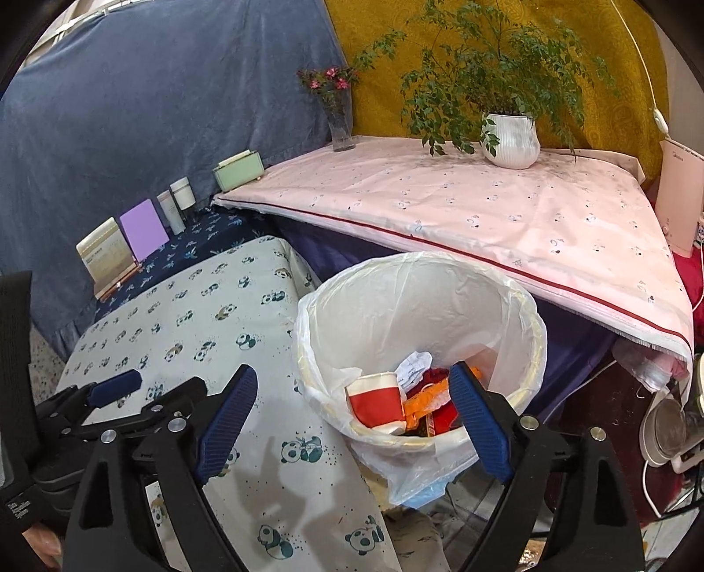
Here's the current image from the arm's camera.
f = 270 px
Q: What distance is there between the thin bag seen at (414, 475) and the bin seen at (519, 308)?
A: Best guess: 0.195 meters.
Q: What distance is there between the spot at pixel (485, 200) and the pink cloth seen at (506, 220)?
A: Best guess: 0.089 meters.
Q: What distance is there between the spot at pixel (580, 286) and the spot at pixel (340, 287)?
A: Best guess: 0.283 meters.
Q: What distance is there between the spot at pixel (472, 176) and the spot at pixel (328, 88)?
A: Best guess: 0.777 meters.
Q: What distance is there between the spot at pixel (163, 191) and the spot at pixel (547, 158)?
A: Best guess: 1.387 meters.
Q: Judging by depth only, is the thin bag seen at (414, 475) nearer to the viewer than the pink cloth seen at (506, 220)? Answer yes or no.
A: Yes.
